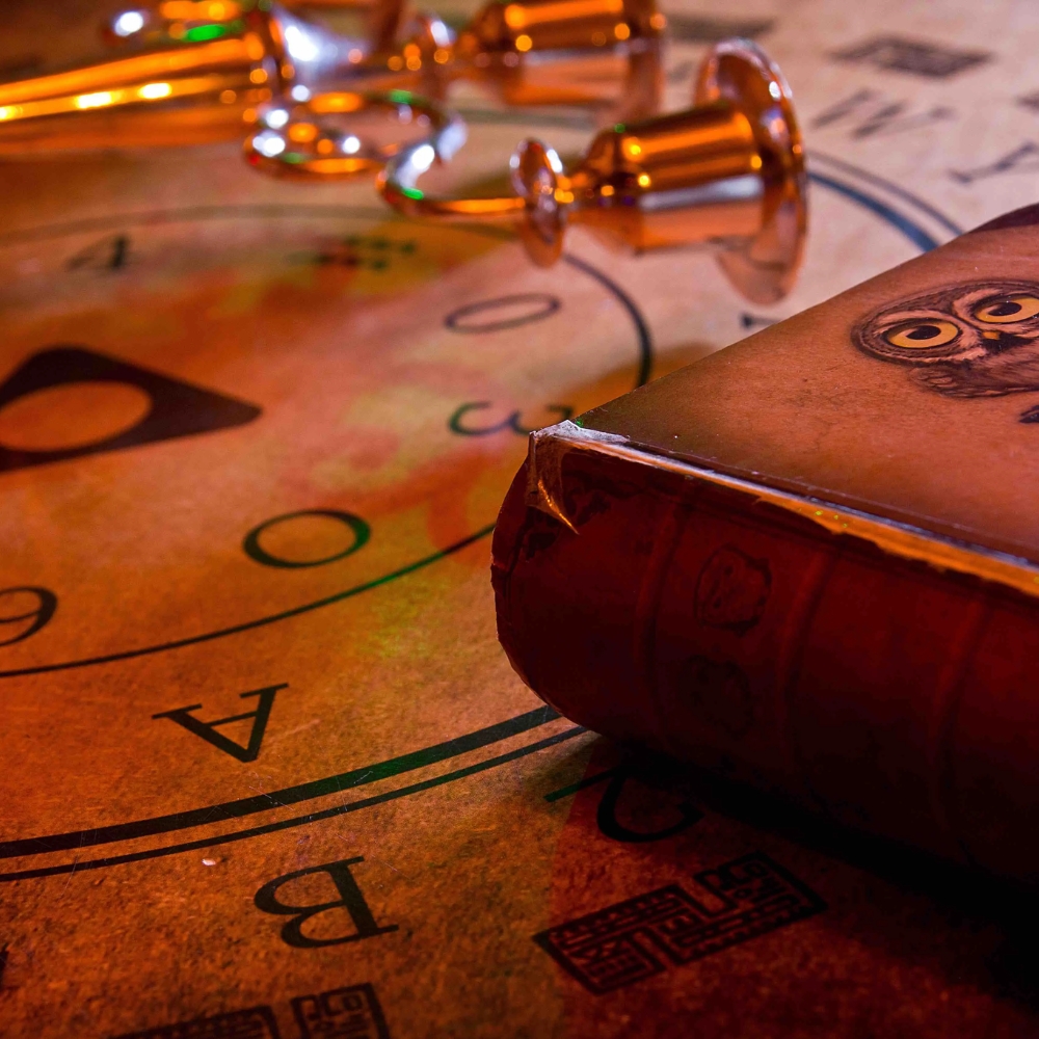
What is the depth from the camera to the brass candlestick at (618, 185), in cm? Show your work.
Opposite edges: (378, 175), (804, 244)
Physical size across the view ~ 7.8 cm
Apparent size = sqrt((804 - 378)**2 + (244 - 175)**2) = 432 px
Focal length ~ 4240 px
Distance from the camera = focal length * physical size / apparent size = 4240 * 7.8 / 432 = 76.6 cm
